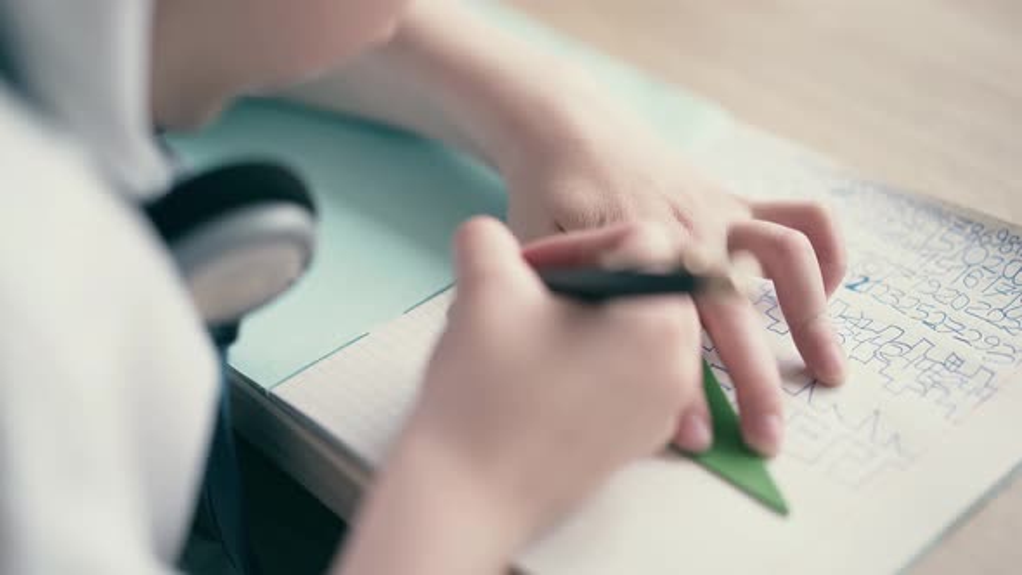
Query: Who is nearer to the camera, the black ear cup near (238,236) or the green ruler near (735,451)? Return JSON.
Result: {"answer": "black ear cup"}
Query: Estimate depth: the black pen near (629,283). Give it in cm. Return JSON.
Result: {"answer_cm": 54.0}
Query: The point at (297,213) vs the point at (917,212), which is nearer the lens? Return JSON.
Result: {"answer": "point at (297,213)"}
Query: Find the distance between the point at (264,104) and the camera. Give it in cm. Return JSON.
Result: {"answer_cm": 81.3}
